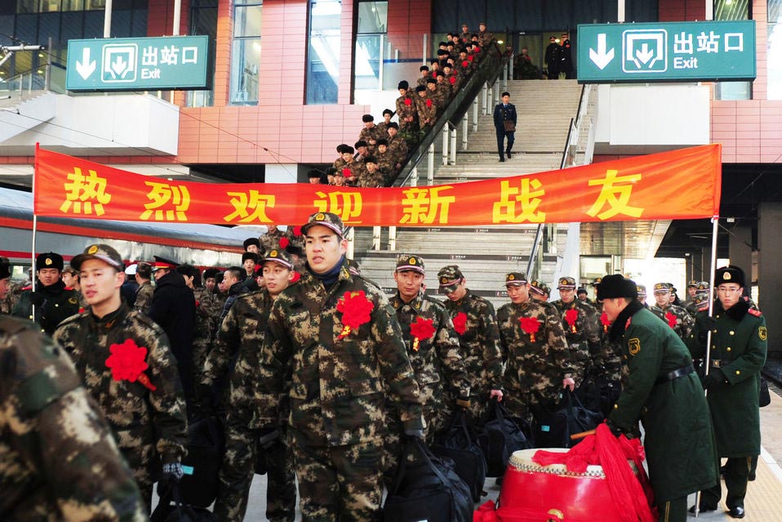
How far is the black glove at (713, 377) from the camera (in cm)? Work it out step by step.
Endpoints: (702, 379), (726, 379)
Physical size: about 19.1 cm
Apparent size = 726 - 702 = 24 px
Focal length: about 720 px
Depth = focal length * physical size / apparent size = 720 * 19.1 / 24 = 573.0 cm
